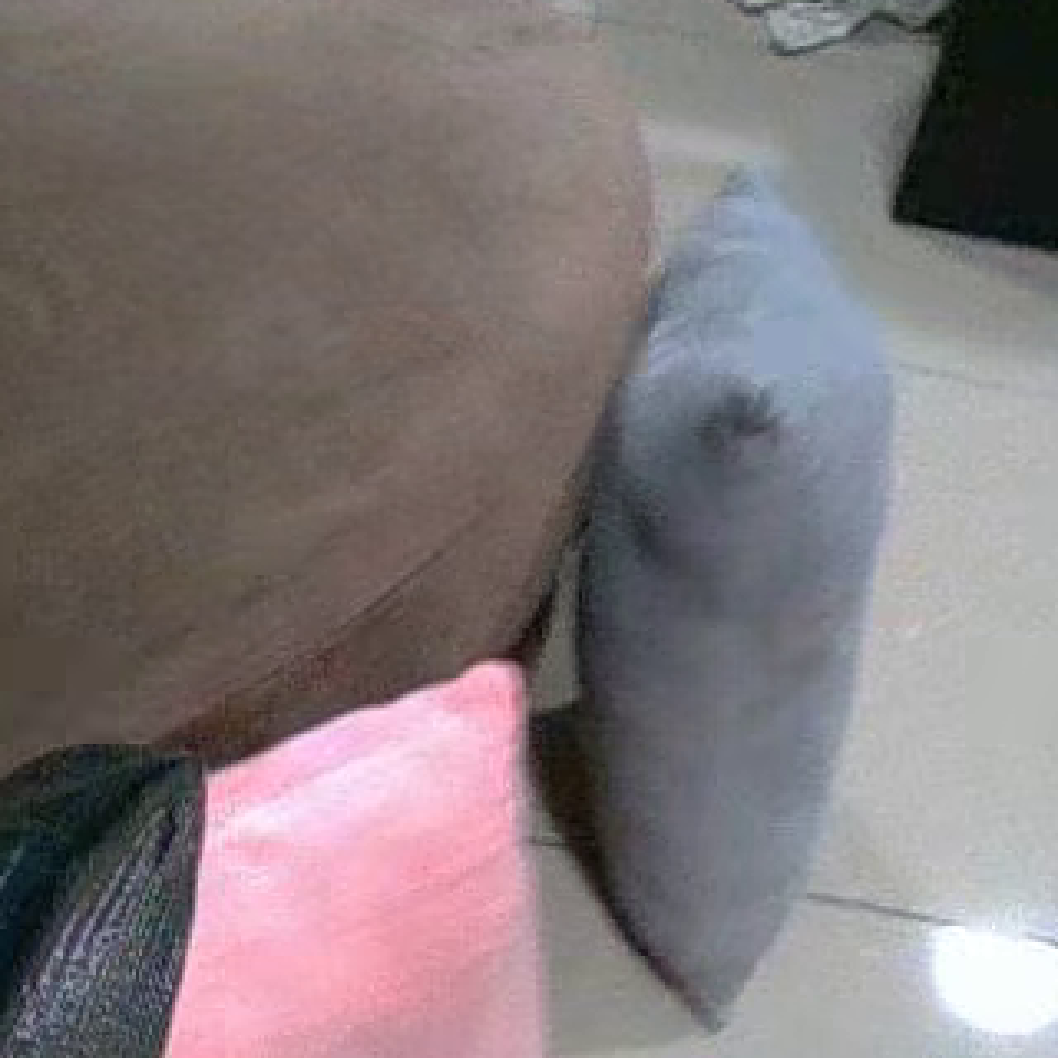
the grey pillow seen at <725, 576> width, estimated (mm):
139
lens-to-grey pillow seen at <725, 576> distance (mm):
590
